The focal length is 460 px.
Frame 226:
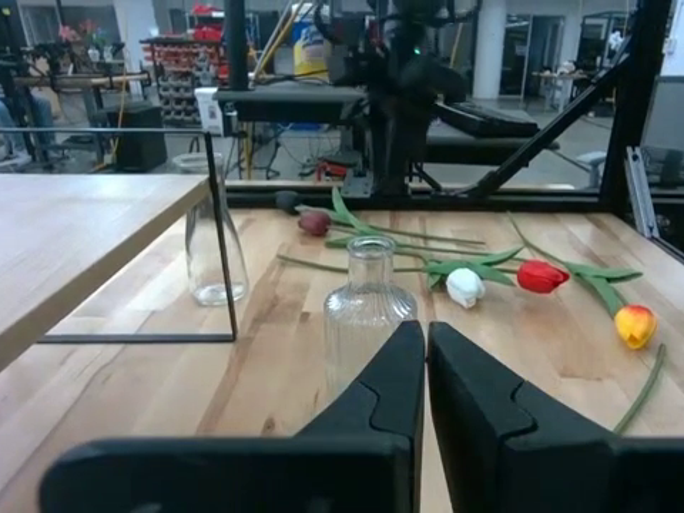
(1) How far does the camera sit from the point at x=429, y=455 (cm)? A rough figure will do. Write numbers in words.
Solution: twenty-eight centimetres
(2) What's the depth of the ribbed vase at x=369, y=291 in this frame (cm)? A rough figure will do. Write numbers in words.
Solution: twenty-seven centimetres
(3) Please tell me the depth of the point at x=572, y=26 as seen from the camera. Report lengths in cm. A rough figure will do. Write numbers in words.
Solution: three hundred seventeen centimetres
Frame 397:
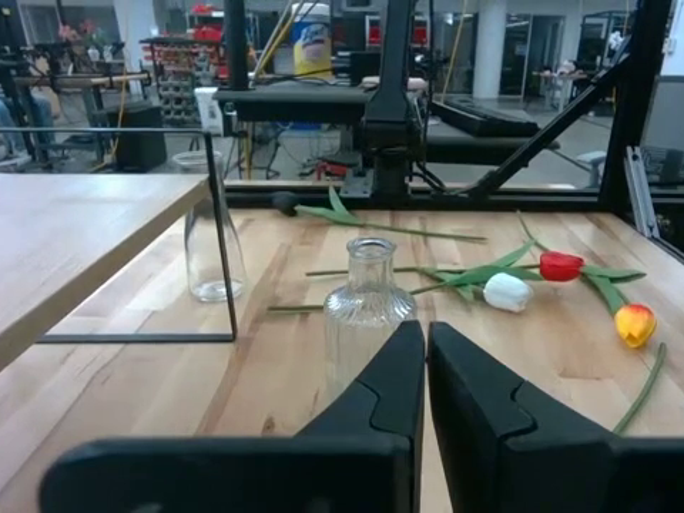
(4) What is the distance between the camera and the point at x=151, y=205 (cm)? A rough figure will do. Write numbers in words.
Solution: twenty-eight centimetres
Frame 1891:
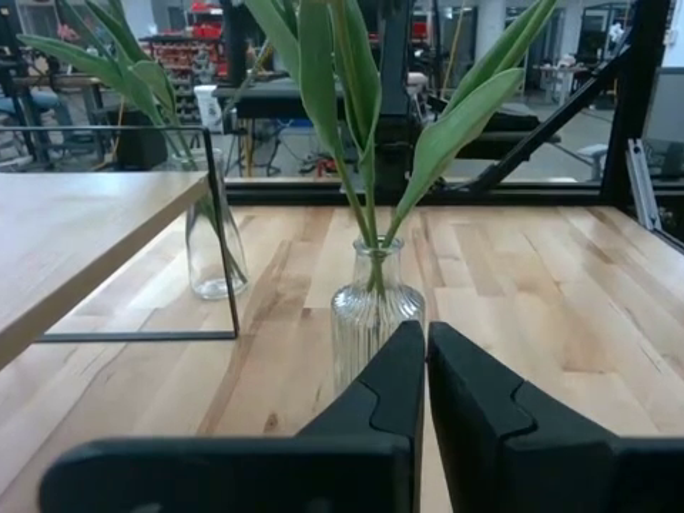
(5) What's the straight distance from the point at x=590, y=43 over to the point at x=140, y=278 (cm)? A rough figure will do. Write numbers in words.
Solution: three hundred thirty-eight centimetres
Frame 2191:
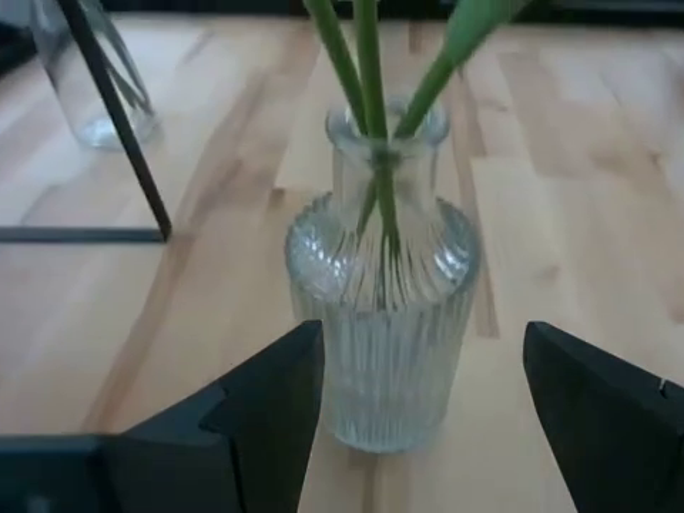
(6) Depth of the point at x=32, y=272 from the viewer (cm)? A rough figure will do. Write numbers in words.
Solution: twenty-seven centimetres
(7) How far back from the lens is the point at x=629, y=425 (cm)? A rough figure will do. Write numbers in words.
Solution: six centimetres
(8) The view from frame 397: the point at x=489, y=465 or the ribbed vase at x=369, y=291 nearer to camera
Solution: the point at x=489, y=465
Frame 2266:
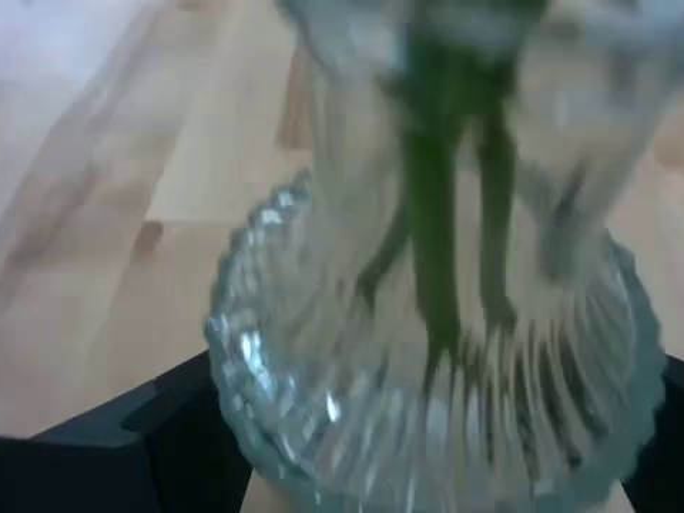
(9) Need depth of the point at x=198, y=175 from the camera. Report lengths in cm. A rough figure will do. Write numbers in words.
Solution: twenty-one centimetres
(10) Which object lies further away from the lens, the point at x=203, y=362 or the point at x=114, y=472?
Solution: the point at x=203, y=362
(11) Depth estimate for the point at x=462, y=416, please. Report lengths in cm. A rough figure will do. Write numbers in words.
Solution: seven centimetres
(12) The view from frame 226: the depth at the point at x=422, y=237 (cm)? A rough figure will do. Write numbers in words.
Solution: fifty-nine centimetres
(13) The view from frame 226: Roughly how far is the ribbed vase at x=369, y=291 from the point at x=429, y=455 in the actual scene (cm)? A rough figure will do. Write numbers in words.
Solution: eleven centimetres
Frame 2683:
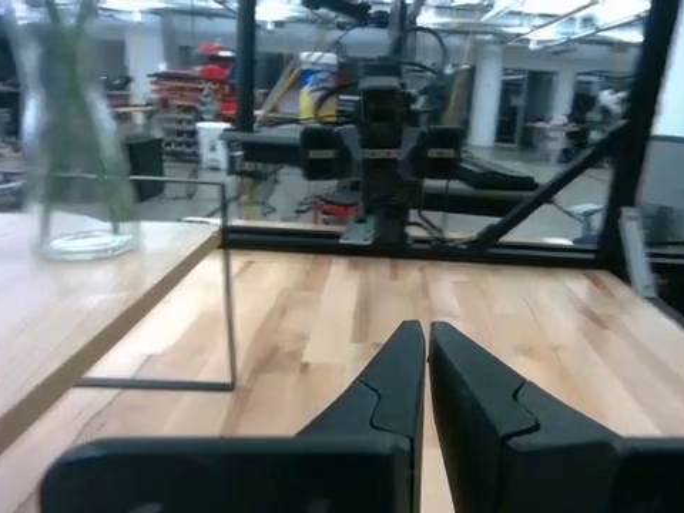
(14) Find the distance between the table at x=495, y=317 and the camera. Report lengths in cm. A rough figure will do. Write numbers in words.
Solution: fifty-two centimetres
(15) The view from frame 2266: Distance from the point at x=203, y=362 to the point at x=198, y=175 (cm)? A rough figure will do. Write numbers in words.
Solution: fourteen centimetres
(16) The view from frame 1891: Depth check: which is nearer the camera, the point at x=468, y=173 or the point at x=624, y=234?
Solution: the point at x=624, y=234
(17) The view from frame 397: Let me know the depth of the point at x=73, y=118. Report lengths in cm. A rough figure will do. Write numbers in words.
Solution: three hundred thirty-nine centimetres
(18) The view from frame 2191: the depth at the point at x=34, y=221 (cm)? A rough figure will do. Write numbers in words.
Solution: thirty centimetres
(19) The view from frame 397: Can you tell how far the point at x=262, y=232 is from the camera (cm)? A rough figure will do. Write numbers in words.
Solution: sixty-one centimetres
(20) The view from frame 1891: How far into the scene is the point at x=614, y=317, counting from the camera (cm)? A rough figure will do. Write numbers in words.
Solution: forty centimetres
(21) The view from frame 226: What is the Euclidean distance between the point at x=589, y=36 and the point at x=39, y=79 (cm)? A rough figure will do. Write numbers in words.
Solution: three hundred eighty centimetres
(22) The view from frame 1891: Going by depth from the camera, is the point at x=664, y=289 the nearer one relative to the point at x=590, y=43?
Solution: yep
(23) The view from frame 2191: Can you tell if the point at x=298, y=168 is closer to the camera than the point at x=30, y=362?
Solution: nope
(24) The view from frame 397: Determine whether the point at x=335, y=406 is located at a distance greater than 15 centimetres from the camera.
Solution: nope
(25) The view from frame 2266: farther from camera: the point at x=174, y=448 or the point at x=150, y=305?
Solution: the point at x=150, y=305
